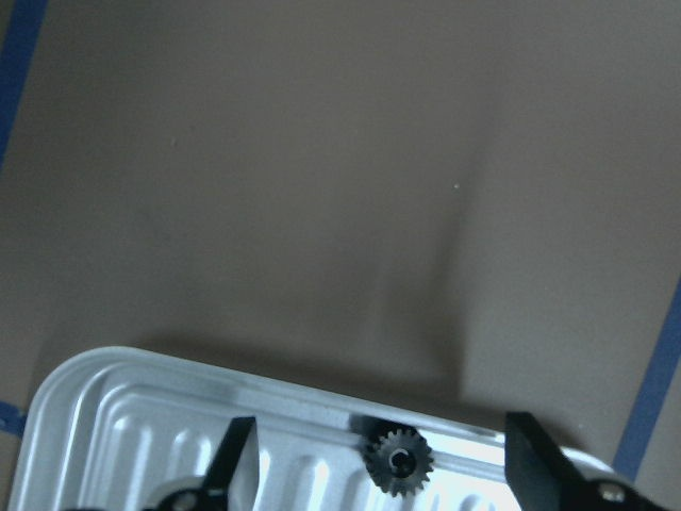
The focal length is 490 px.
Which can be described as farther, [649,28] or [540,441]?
[649,28]

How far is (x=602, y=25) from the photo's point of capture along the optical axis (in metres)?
0.16

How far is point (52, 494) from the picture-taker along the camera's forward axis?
0.17 meters

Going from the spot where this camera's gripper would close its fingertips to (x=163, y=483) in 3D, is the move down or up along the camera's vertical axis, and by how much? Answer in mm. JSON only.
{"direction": "down", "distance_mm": 19}

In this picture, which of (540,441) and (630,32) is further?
(630,32)

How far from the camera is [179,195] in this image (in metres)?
0.16

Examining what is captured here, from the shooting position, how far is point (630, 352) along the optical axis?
0.556ft

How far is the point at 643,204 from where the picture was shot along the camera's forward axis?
16.7 centimetres

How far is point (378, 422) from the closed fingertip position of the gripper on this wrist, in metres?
0.006

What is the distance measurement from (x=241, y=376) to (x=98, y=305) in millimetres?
54

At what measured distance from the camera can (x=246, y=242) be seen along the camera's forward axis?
6.50 inches

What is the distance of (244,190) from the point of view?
0.16m

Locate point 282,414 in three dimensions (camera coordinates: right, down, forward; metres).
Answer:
(-0.020, 0.053, 0.166)

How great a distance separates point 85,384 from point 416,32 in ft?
0.52

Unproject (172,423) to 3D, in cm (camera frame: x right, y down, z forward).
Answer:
(-5.7, 5.6, 16.5)

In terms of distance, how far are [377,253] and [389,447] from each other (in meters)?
0.06

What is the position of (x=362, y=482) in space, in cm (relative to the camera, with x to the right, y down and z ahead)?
(0.7, 7.7, 16.8)

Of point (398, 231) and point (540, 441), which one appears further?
point (398, 231)

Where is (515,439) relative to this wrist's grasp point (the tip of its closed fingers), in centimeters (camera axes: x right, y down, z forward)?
(3.7, -0.6, -2.0)

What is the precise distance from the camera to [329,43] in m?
0.16

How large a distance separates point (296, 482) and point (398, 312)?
0.221ft

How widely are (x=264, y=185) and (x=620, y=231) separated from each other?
0.12 m

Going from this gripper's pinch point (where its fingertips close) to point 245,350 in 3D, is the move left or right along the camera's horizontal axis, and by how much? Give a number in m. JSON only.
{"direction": "left", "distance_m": 0.045}

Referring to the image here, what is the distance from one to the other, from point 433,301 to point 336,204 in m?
0.05

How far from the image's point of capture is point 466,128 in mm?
164
